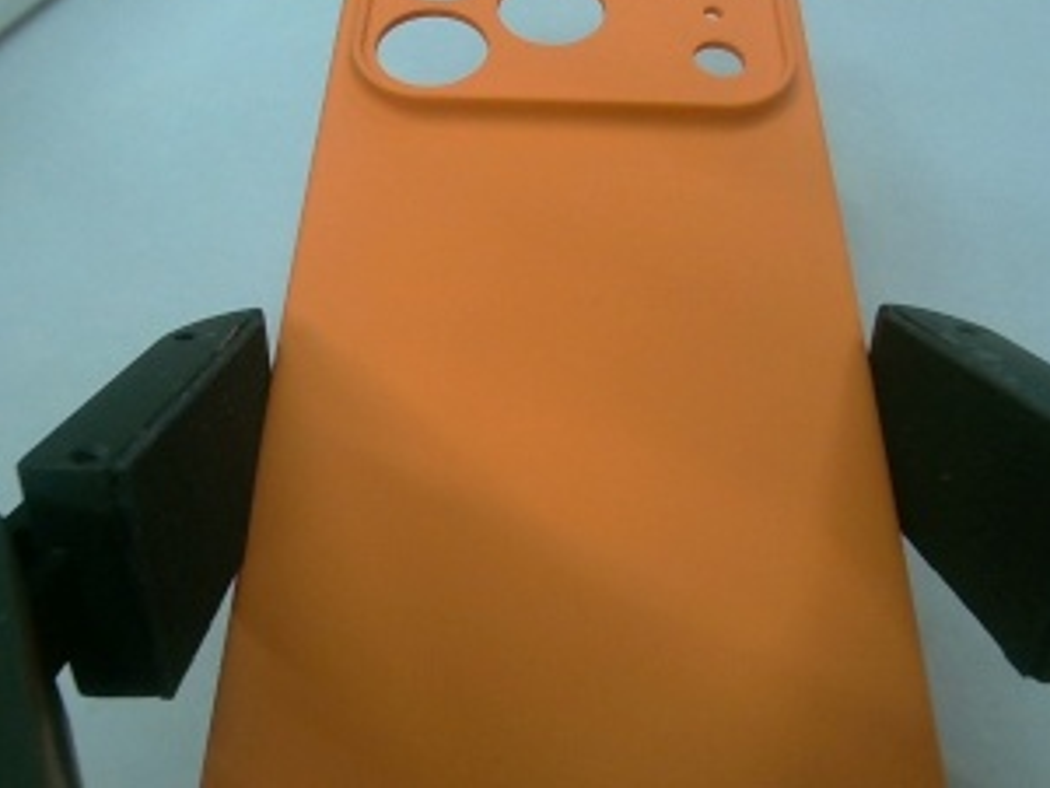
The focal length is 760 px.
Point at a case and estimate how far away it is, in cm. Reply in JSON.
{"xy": [579, 383], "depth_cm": 8.0}
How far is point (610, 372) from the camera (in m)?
0.081
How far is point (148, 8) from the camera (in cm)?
24.7
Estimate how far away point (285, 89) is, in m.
0.207
